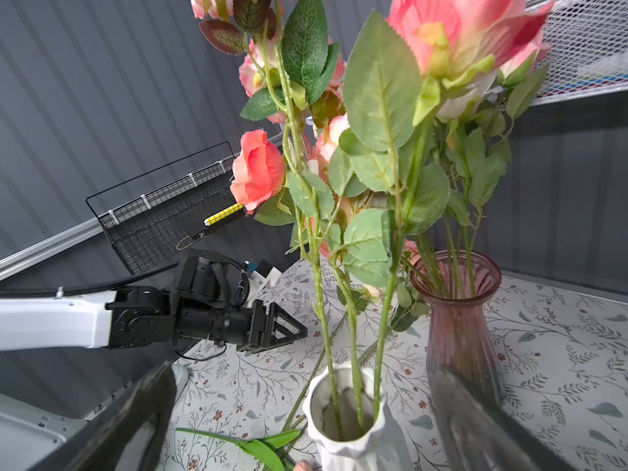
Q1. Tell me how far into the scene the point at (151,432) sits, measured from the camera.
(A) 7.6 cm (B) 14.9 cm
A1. A

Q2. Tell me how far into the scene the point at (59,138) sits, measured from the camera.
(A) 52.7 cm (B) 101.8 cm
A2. A

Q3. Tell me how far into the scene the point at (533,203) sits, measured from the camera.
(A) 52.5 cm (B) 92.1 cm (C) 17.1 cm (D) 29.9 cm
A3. A

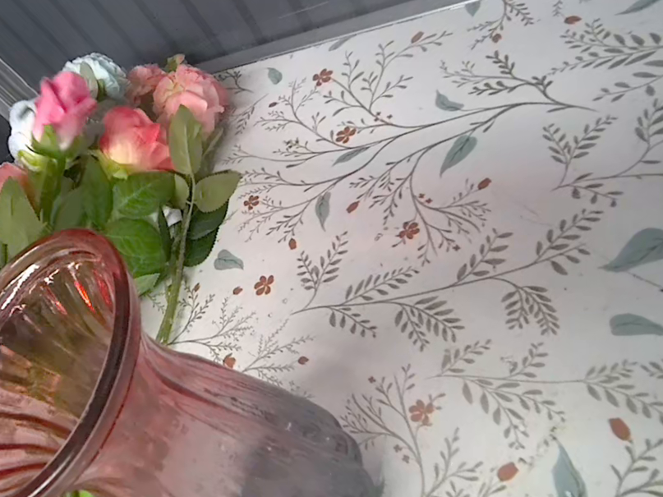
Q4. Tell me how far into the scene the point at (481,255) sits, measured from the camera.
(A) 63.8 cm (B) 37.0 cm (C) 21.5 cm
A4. B

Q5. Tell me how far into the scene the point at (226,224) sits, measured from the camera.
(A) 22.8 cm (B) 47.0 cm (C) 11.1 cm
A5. B

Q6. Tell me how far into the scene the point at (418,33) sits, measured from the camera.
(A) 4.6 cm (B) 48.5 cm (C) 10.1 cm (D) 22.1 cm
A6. B

